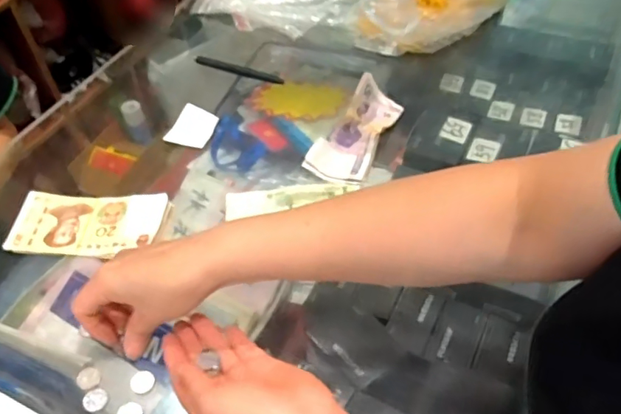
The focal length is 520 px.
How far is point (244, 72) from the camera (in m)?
0.634
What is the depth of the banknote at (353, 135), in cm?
53.7
